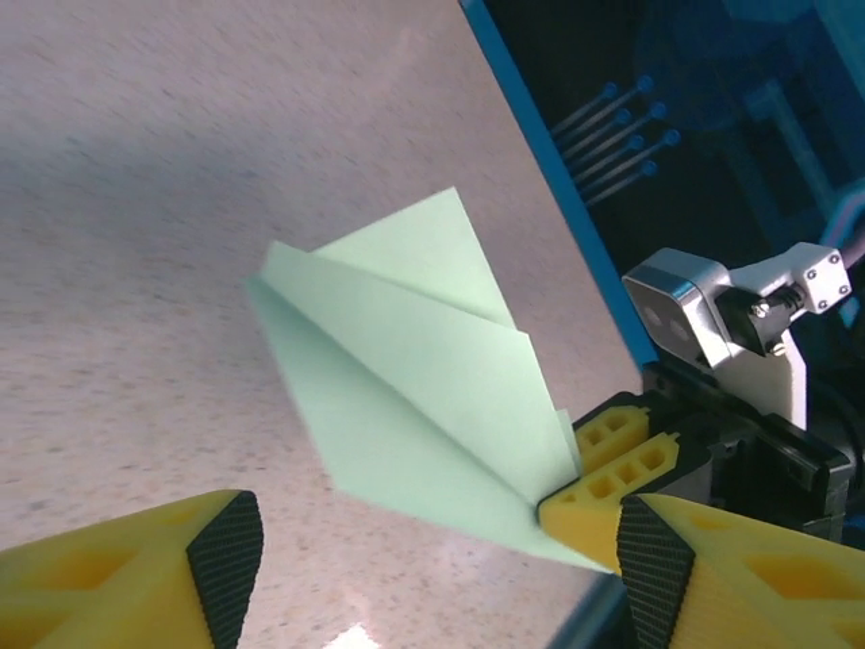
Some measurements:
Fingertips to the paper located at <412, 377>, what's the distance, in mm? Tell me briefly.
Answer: 107 mm in a straight line.
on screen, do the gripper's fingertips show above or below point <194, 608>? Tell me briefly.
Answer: The gripper's fingertips appear above point <194, 608> in the image.
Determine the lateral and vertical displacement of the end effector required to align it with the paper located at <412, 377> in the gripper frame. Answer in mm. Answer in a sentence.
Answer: You'd move 10 mm left and 35 mm down.
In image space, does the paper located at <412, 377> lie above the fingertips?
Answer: Yes.
